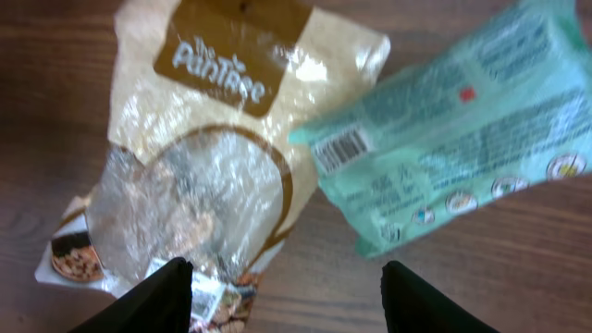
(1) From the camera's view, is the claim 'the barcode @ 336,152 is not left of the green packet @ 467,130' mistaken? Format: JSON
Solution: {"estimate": "yes"}
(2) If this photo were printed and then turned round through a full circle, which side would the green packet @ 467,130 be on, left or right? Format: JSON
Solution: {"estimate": "right"}
